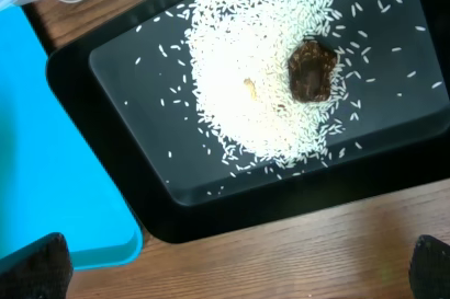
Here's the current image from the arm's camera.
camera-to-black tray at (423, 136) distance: 26.6 cm
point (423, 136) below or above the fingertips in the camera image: above
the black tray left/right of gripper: right
